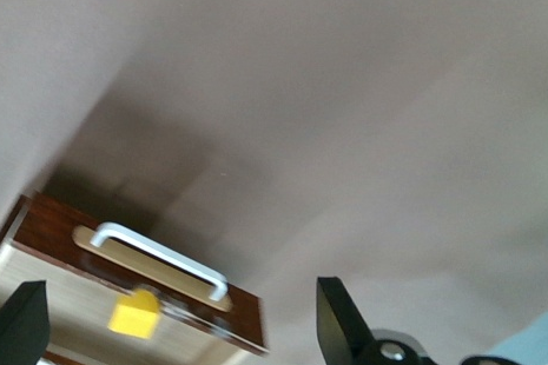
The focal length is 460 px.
Would the jaws have to travel up or down in the wrist-cam image to be aimed directly at the yellow block at (136,313)?
[a] up
[b] down
Answer: [b]
Say the depth of the yellow block at (136,313).
[a] 532 mm
[b] 277 mm
Answer: [a]
How big is the sideways gap from the hand to the yellow block at (136,313), and which way?
[a] 77 mm to the right
[b] 77 mm to the left
Answer: [b]
Robot, is the handle at (107,231) under 200 mm from your finger tips?
[a] No
[b] Yes
Answer: [a]
